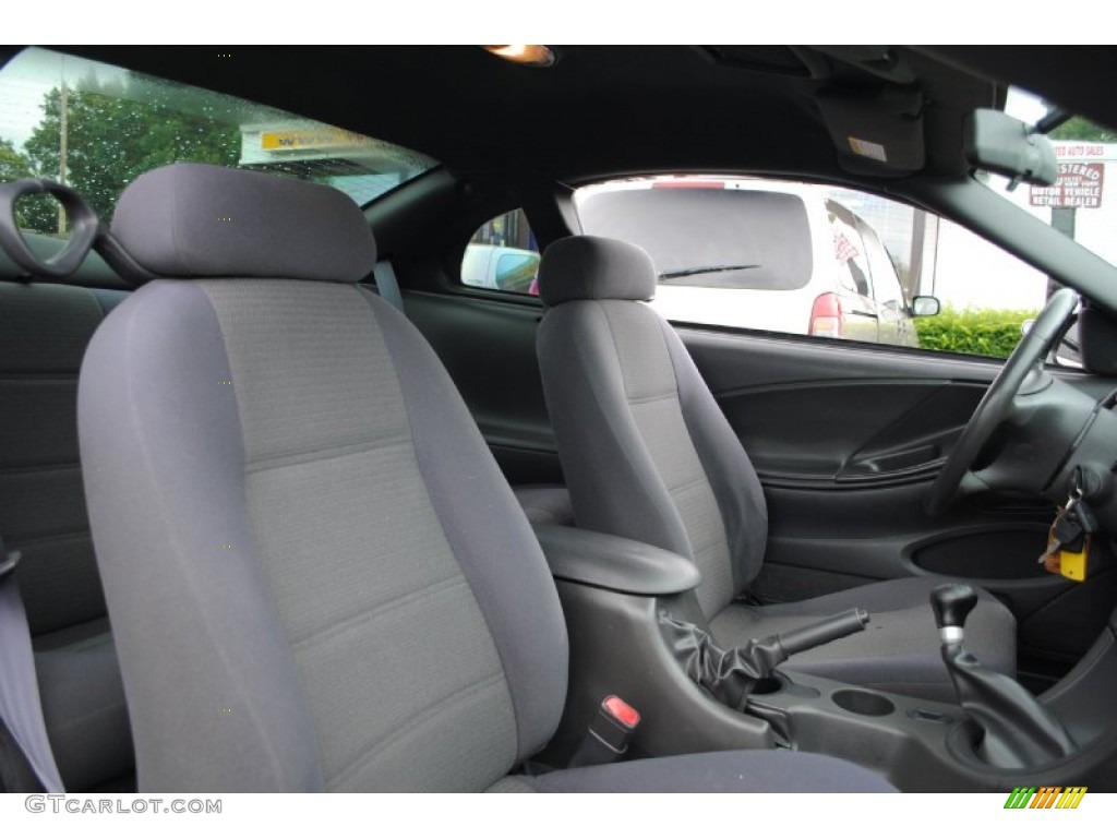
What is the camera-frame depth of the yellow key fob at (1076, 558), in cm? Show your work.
Edge pixels: (1084, 538), (1082, 582)
Actual span across the line of sight ≈ 8.3 cm
Apparent span = √((1084 - 1082)² + (582 - 538)²) = 44 px
Focal length ≈ 960 px
Distance from the camera = focal length × actual span / apparent span = 960 × 8.3 / 44 = 181.1 cm
